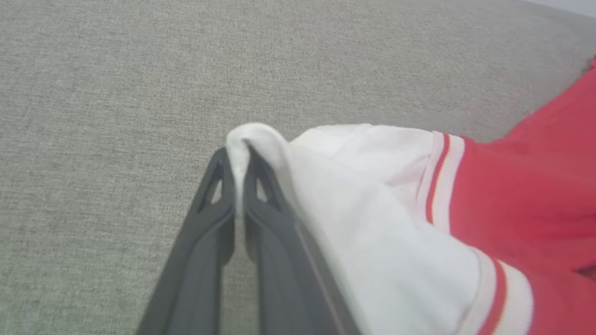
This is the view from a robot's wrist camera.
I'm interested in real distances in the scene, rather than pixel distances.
- Distance between pixel (472, 239) and pixel (61, 101) please
- Straight line: 0.218 metres.
- Please tell me the depth of pixel (472, 239) as seen from the camera.
- The depth is 0.176 metres.
- State how much farther from the camera pixel (414, 69) is than pixel (22, 307).
- by 0.143 metres
- At what distance from the camera does pixel (1, 213) appear?
- It's 0.136 metres away.
- Tell which is farther away: pixel (61, 101) or pixel (233, 16).
- The farther one is pixel (233, 16).
- distance from camera to pixel (93, 282)?
- Looks like 0.135 metres.
- Estimate how far pixel (1, 213) lies from pixel (93, 282) in the physical scene.
- About 0.052 metres, straight-line.
